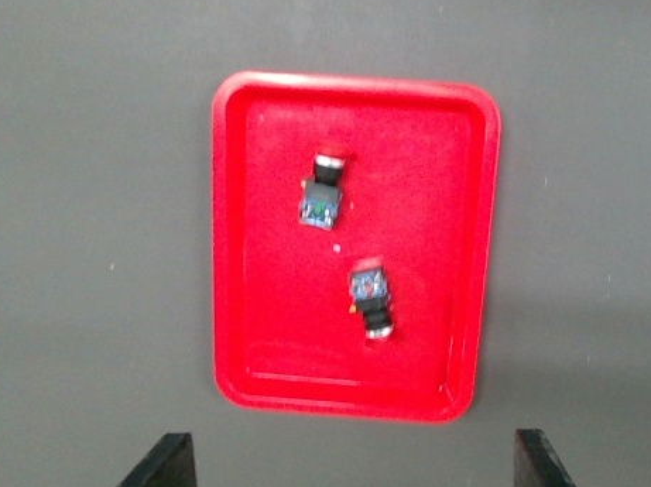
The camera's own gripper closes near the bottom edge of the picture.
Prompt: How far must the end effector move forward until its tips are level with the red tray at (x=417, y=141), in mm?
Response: 375 mm

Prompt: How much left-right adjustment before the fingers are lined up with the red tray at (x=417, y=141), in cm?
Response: right: 3.5 cm

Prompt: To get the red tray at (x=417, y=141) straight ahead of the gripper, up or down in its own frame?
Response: up

